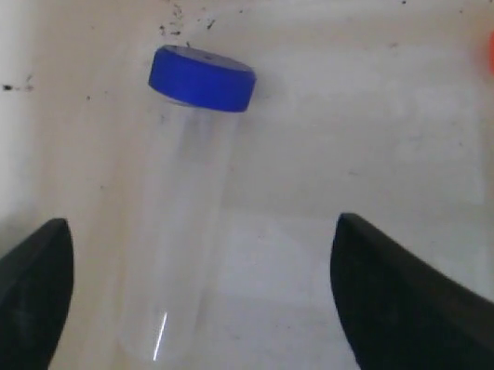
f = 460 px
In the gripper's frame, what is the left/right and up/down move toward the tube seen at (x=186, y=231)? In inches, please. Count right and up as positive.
-0.2, -1.2

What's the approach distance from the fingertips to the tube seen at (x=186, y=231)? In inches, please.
2.1

